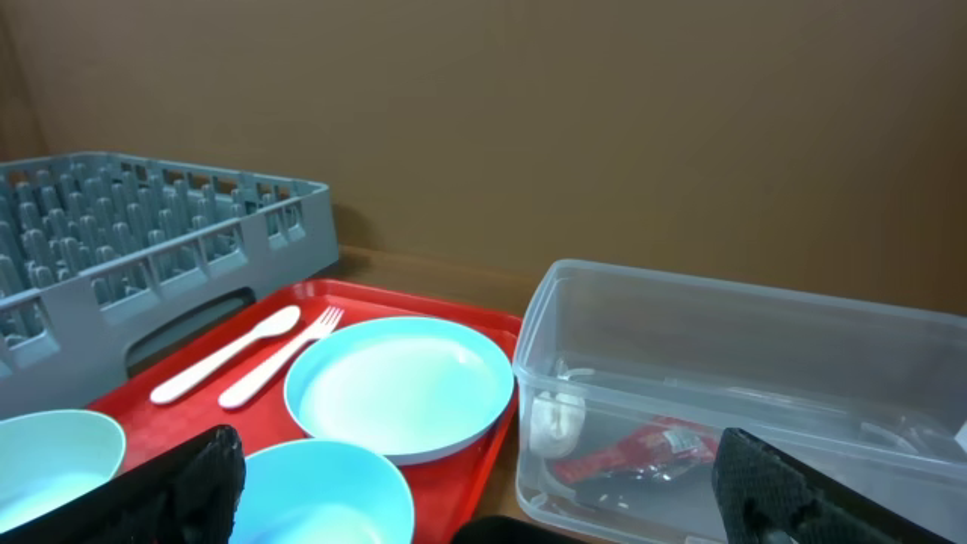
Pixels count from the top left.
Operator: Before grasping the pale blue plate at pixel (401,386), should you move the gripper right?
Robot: No
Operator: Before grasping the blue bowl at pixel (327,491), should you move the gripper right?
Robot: No
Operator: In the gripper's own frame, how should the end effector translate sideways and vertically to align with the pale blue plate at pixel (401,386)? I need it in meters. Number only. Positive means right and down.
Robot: [-0.067, 0.189]
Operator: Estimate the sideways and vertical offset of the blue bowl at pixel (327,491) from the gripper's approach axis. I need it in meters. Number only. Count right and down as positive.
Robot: [-0.092, 0.172]
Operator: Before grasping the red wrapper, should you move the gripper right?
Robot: Yes
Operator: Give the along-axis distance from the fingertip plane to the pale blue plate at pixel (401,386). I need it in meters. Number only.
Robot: 0.264
